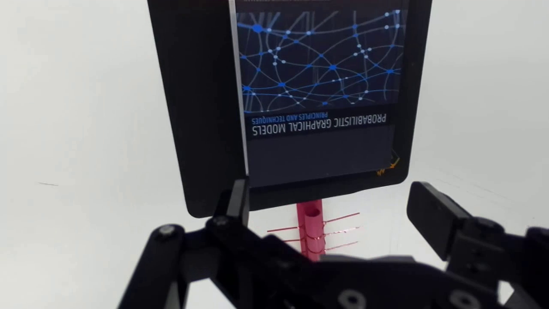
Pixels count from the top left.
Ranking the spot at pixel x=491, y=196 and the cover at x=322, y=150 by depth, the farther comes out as the spot at pixel x=491, y=196.
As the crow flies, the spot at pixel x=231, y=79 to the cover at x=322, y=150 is 15.0 cm.
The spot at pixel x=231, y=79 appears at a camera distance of 38.0 cm.
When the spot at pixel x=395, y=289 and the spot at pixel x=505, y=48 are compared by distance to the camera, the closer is the spot at pixel x=395, y=289.
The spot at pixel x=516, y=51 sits 46.6 cm from the camera.
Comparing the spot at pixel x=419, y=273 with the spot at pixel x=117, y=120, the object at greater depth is the spot at pixel x=117, y=120.
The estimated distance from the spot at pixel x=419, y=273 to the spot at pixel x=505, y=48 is 53.6 cm.
